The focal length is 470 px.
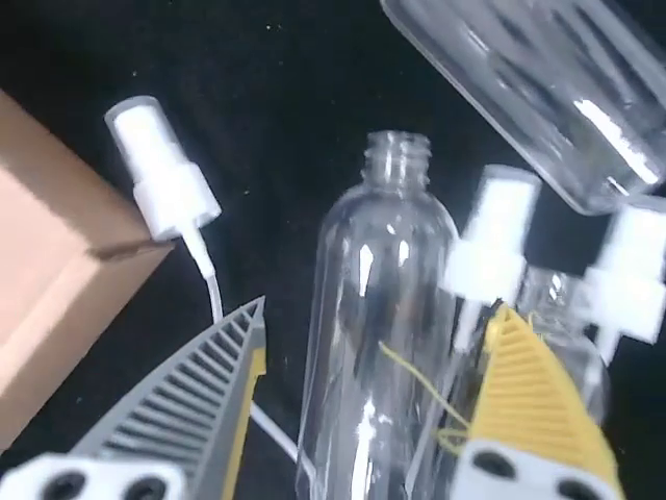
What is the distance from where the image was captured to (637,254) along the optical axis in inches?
5.67

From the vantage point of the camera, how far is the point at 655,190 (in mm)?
152

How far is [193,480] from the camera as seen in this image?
0.254 feet

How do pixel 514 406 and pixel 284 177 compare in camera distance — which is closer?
pixel 514 406

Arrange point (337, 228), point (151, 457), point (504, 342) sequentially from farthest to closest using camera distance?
point (337, 228)
point (504, 342)
point (151, 457)

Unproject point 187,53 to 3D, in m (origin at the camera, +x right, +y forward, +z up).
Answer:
(-0.047, 0.168, 0.067)

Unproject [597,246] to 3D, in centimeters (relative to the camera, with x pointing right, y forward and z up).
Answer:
(9.4, 16.2, -0.1)

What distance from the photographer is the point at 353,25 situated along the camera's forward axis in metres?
0.163

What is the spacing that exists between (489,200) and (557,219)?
0.092ft

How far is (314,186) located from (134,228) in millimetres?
64

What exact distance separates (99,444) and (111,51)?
0.142 meters

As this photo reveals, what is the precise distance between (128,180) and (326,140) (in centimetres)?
7.4

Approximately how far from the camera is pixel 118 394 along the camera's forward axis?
0.180m

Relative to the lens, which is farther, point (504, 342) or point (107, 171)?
point (107, 171)

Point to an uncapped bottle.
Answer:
(380, 240)

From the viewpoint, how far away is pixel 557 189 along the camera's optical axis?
0.158 m

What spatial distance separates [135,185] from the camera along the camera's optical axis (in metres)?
0.165

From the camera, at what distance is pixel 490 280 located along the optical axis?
0.152 meters
